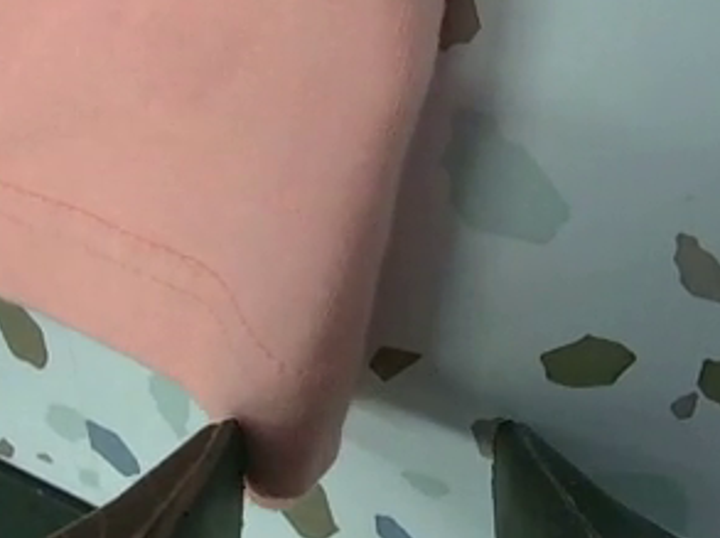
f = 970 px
Relative to the camera, pixel (325, 384) sits at a depth of 15 centimeters.
Pixel (487, 195) has a depth from the camera of 13 centimeters.
The distance from the camera to pixel (549, 524) is 10 centimeters.
